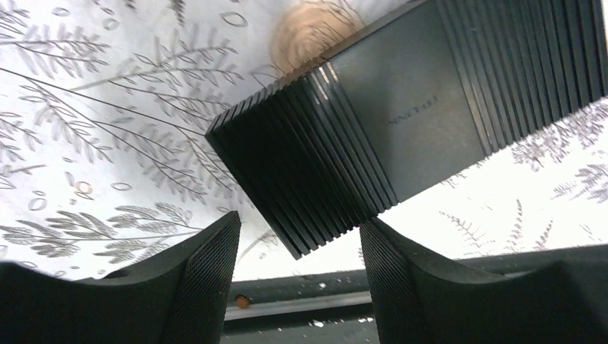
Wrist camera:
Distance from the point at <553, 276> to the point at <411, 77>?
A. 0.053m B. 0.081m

B

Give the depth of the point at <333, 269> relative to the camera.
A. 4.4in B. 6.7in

B

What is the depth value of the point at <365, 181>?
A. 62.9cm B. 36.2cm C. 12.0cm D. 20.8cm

C

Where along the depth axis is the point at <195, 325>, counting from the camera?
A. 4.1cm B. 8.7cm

B

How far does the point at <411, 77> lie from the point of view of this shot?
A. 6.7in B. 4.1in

B

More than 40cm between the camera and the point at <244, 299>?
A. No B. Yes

A

